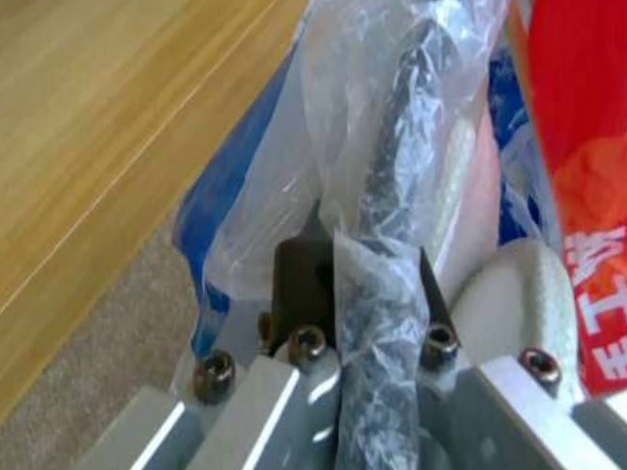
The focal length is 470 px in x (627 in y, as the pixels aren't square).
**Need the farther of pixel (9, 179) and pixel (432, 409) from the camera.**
Pixel (9, 179).

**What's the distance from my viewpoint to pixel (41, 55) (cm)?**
38.8 cm.

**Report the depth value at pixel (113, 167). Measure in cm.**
35.6 cm.

